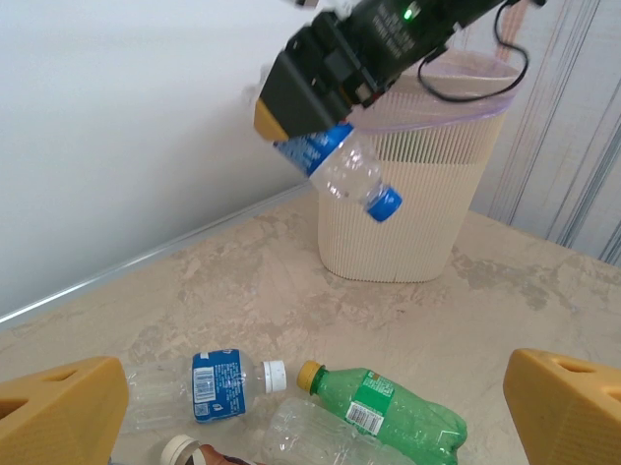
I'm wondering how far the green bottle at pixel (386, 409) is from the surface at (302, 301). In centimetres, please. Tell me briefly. Estimated: 21.8 cm.
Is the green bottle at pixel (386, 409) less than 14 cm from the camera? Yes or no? No
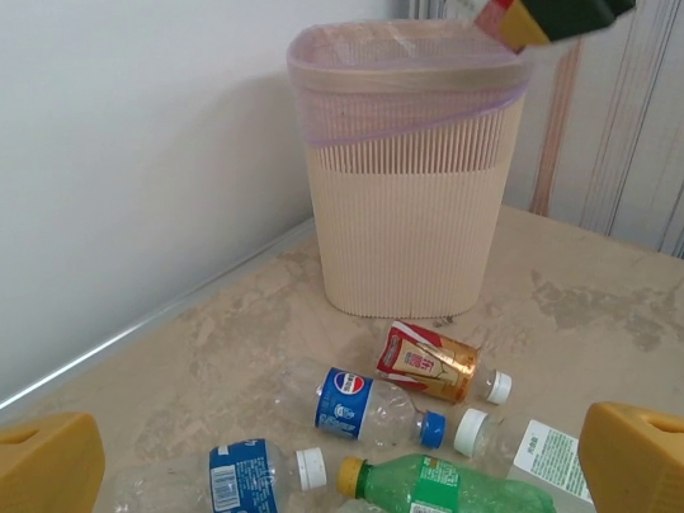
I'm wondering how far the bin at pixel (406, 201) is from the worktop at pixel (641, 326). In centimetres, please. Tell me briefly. Estimated: 33.4 cm.
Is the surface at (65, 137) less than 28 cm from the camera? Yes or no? No
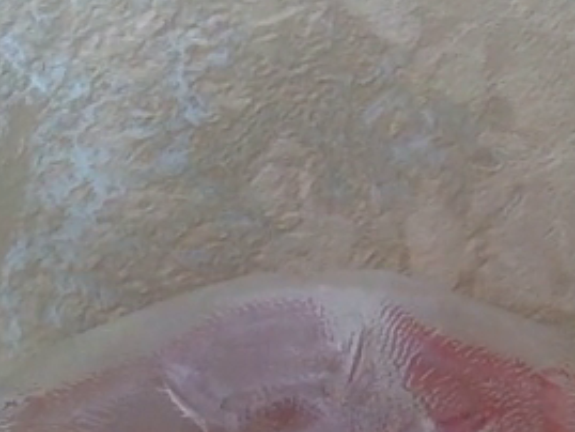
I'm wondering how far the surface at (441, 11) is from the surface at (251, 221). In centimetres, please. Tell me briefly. Estimated: 3.6 cm.
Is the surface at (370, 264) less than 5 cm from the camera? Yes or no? No
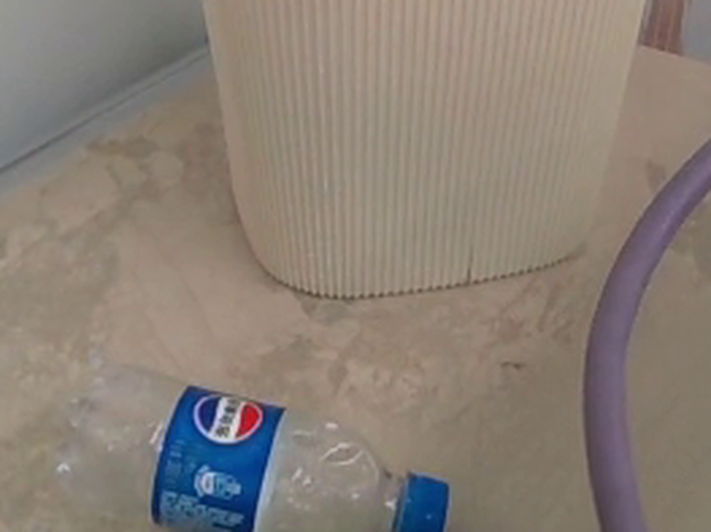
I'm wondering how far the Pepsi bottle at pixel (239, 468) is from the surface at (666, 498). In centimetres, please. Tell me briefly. Estimated: 18.7 cm.
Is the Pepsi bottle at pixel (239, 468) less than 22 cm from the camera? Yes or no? No
